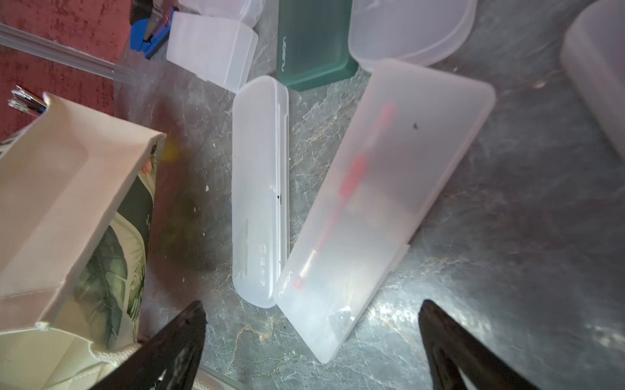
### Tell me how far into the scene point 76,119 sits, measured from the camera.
0.267 meters

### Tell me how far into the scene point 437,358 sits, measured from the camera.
0.084 meters

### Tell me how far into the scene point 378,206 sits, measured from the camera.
0.156 meters

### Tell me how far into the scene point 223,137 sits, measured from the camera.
0.294 meters

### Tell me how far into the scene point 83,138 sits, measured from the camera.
0.267 meters

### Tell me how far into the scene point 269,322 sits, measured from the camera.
0.235 meters

